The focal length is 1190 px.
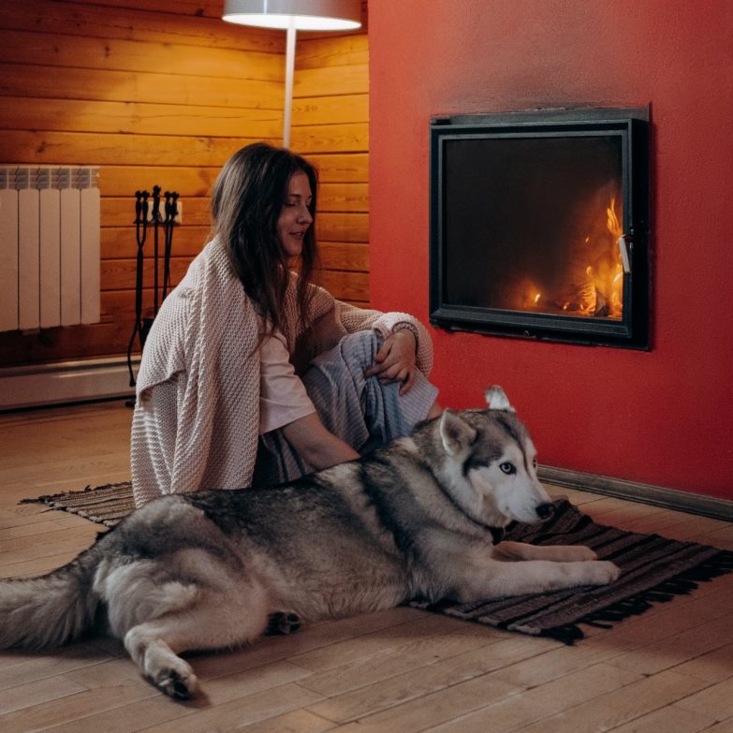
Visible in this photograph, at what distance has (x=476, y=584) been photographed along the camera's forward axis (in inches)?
95.7

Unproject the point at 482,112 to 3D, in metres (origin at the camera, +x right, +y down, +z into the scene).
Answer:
(0.36, -0.79, 3.69)

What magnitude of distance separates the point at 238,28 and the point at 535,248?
229 centimetres

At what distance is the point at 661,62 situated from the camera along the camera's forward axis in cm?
322

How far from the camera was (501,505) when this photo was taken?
2396 mm

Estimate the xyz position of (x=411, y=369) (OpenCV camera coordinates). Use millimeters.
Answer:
(112, 7, 2957)

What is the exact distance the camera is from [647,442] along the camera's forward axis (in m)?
3.37

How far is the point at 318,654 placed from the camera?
7.26ft

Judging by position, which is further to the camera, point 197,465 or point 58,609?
point 197,465

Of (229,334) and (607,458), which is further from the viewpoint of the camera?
(607,458)

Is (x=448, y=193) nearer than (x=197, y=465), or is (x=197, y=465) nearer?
(x=197, y=465)

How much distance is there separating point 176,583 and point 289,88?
3098 millimetres

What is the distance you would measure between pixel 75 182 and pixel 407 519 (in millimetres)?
2802

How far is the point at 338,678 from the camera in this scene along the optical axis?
2.10 metres

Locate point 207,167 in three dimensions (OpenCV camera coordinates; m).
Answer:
(-0.70, -0.88, 5.25)

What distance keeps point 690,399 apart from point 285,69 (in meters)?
2.77

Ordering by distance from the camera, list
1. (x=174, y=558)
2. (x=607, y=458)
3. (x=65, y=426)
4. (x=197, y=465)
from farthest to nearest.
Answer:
1. (x=65, y=426)
2. (x=607, y=458)
3. (x=197, y=465)
4. (x=174, y=558)

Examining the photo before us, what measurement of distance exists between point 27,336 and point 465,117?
2110 mm

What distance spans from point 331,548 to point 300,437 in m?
0.47

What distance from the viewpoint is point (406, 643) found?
227cm

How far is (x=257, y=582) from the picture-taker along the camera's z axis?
2.24 meters

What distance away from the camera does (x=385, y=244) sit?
13.3 ft

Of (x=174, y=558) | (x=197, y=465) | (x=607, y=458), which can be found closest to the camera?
(x=174, y=558)
